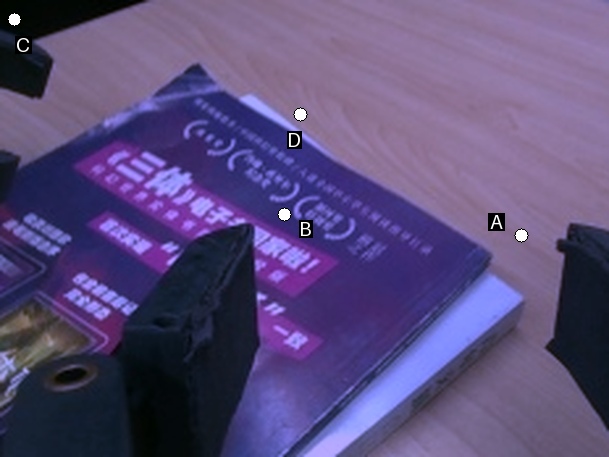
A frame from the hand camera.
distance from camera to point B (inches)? 9.2
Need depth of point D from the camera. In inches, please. 13.0
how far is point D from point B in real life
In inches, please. 4.4
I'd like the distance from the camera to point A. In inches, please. 9.6
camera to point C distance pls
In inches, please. 50.6
